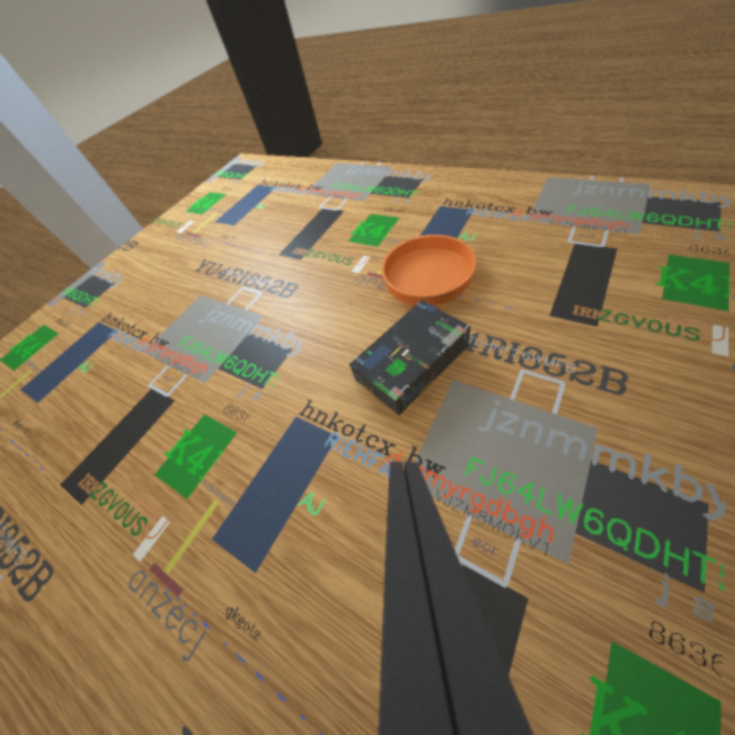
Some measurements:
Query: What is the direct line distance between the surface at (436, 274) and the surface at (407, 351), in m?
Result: 0.129 m
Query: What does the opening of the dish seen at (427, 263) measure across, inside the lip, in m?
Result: 0.095 m
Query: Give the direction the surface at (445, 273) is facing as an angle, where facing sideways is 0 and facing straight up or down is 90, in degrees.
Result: 90°
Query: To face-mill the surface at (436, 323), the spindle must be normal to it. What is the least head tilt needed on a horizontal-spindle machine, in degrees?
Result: 90°
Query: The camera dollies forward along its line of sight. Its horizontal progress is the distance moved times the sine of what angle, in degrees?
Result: 36°
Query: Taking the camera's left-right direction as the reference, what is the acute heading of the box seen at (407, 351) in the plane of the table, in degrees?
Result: 44°
